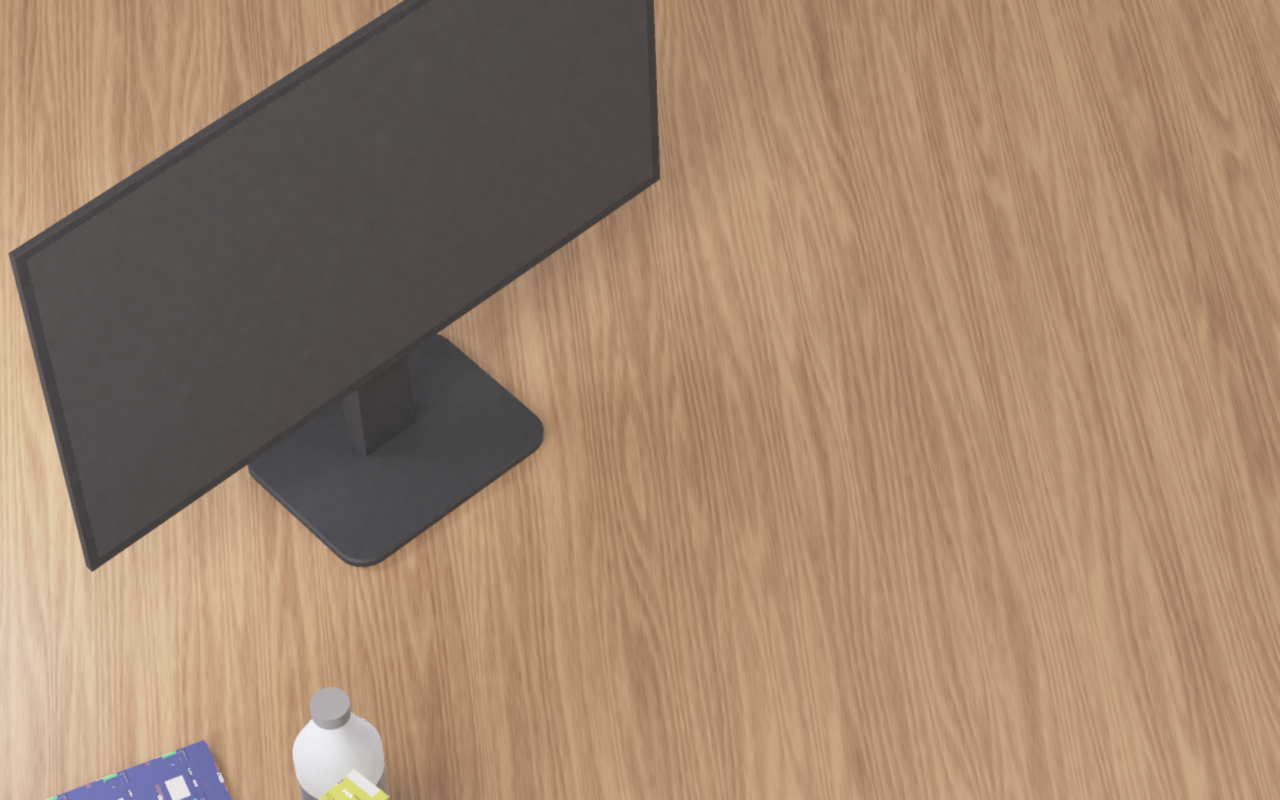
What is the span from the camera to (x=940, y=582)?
3015 mm

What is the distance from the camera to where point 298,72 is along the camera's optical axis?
271.4cm

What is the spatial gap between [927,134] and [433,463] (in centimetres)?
58.6

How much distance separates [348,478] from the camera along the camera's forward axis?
308.9 cm

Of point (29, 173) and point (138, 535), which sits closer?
point (138, 535)

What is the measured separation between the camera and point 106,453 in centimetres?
282.0

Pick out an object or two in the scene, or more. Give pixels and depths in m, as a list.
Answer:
- monitor (336, 272): 2.894 m

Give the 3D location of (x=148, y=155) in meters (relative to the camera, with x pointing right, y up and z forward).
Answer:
(-0.456, 0.227, 3.348)

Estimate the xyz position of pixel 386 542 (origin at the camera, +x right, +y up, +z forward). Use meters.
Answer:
(-0.214, -0.120, 3.045)

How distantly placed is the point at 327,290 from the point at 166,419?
16.8cm

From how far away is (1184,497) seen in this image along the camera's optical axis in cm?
306.3

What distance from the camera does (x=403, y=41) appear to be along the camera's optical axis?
9.109 ft

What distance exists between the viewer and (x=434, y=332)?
3046mm

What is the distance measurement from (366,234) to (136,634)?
1.313ft

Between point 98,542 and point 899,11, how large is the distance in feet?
3.29

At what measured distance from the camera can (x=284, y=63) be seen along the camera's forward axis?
3.42 m

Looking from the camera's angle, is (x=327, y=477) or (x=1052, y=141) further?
(x=1052, y=141)

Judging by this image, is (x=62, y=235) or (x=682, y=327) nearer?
(x=62, y=235)
